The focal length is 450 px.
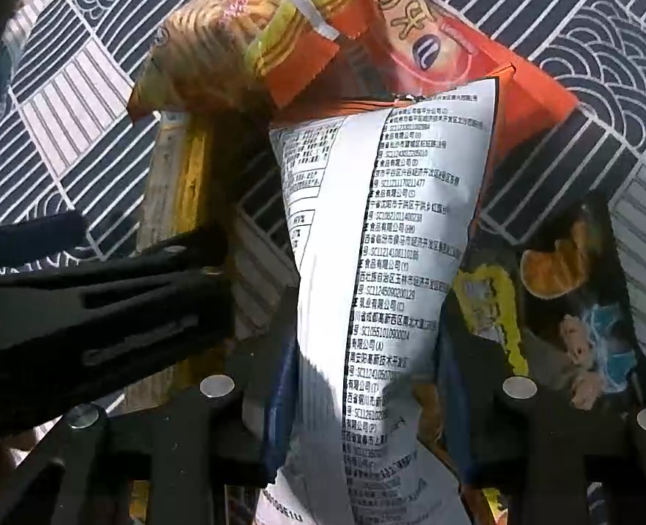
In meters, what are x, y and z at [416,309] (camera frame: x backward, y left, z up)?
(-0.101, -0.021, -0.011)

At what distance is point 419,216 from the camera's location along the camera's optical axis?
10.4 centimetres

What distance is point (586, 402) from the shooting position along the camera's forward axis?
0.136 m

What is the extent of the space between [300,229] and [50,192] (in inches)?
7.83

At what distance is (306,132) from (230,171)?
8.5cm

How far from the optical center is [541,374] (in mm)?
140

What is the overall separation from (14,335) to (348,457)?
0.076 meters

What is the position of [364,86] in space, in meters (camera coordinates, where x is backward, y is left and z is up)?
(-0.185, -0.017, 0.076)

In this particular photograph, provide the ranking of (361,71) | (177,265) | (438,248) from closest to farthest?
(438,248), (177,265), (361,71)

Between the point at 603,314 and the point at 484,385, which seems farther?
the point at 603,314

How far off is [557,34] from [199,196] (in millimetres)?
189

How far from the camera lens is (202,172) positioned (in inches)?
7.27

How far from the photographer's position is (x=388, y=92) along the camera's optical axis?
18.2 cm

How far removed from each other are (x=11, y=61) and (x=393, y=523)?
40.2 centimetres

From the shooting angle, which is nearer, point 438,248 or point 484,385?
point 484,385

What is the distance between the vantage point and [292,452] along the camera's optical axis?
0.102m

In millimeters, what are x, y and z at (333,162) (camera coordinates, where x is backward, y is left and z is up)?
(-117, -3, 26)

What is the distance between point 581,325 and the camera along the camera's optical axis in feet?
0.457

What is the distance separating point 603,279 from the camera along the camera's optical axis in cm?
14.0

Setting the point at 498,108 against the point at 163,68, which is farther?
the point at 163,68

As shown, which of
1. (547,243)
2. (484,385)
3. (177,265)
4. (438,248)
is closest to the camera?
(484,385)

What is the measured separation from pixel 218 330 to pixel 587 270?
0.411 ft

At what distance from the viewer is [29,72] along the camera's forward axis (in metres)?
0.254
